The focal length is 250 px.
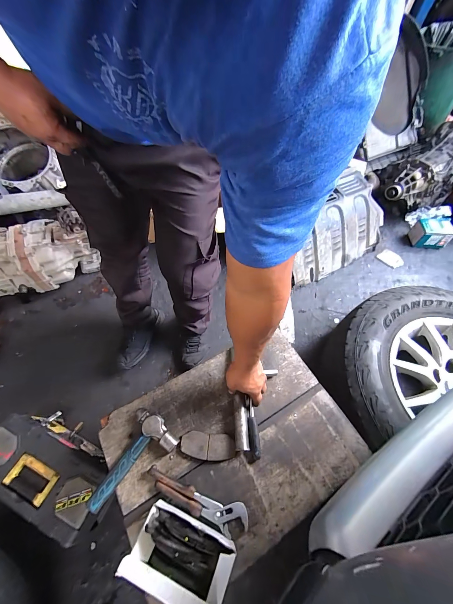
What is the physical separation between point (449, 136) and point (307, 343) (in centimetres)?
145.3

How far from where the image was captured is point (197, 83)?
0.155 metres

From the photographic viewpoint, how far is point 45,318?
1.053 metres

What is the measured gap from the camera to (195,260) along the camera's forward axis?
22.36 inches

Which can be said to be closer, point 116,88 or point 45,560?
point 116,88

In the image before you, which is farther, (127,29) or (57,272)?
(57,272)

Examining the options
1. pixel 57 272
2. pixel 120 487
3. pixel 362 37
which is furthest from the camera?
pixel 57 272

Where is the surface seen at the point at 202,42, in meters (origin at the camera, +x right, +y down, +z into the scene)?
(-0.013, -0.146, 0.138)

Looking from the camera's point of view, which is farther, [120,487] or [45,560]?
[45,560]

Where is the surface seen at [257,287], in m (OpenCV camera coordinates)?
(0.040, -0.019, 0.319)

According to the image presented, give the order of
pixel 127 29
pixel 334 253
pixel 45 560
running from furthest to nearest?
1. pixel 334 253
2. pixel 45 560
3. pixel 127 29

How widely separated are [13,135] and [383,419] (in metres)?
1.765

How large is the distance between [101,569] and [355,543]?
0.804 metres

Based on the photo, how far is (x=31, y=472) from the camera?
63.9 cm

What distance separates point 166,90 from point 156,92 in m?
0.014

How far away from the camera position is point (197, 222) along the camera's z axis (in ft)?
1.709

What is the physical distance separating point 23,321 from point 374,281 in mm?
1636

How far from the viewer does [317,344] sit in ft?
3.347

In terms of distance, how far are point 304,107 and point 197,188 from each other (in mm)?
380

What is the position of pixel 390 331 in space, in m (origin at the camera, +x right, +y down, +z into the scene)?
(0.545, 0.097, 0.816)

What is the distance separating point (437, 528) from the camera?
0.195 meters

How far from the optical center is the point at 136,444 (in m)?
0.540

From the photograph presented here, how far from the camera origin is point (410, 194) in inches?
48.96
